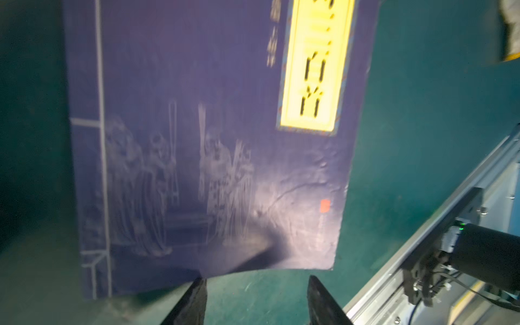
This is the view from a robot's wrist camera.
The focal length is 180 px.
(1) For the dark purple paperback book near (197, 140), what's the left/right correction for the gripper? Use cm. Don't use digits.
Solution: Left by three centimetres
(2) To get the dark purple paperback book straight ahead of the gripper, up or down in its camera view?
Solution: Up
